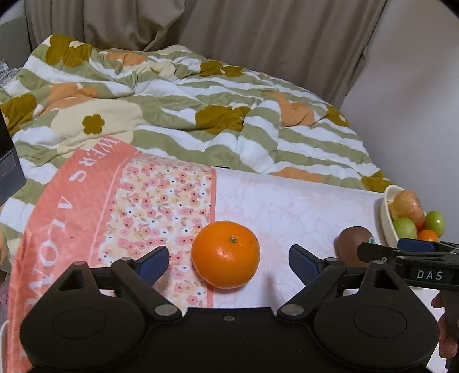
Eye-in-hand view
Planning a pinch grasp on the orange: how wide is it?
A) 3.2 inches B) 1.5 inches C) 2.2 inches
C)
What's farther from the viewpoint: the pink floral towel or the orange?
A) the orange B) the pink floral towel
B)
